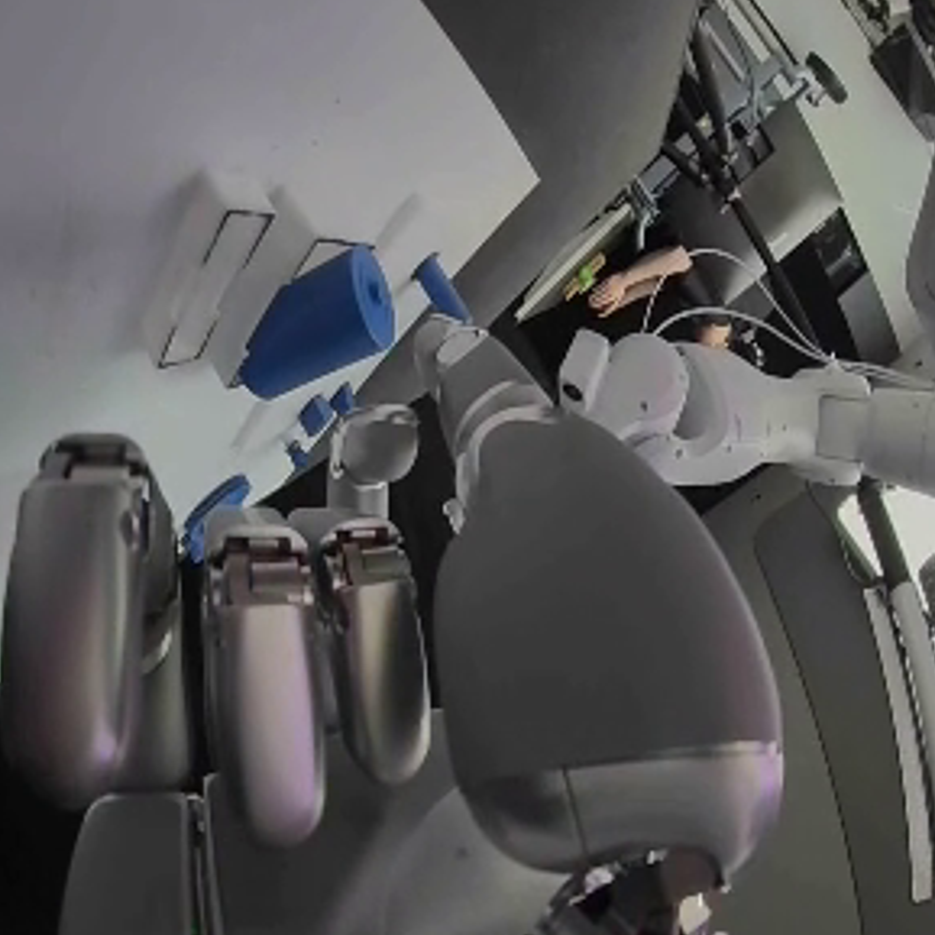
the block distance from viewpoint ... 0.144 meters.
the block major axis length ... 0.057 meters.
